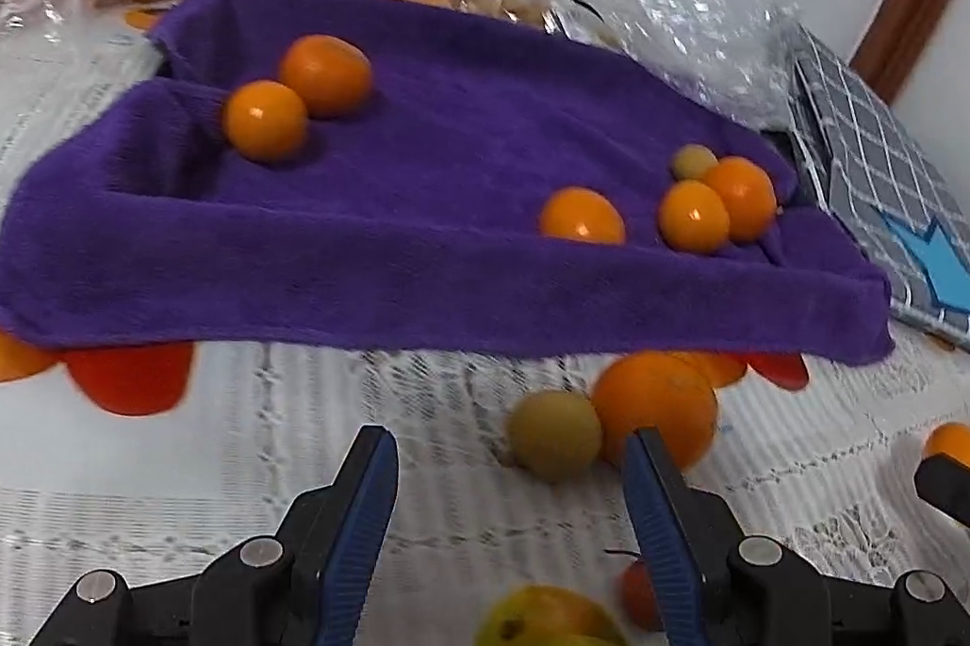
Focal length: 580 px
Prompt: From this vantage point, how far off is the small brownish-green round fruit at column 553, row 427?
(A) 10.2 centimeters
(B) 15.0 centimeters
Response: (B) 15.0 centimeters

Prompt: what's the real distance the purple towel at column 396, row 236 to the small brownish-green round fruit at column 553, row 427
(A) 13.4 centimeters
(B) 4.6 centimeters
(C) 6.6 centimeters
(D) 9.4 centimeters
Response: (C) 6.6 centimeters

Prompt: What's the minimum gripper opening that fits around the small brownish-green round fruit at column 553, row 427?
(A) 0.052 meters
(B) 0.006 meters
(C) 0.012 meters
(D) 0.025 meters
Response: (D) 0.025 meters

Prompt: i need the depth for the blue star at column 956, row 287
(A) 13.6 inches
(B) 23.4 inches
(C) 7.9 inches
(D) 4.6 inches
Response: (A) 13.6 inches

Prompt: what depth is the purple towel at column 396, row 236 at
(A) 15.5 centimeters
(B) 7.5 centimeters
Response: (A) 15.5 centimeters

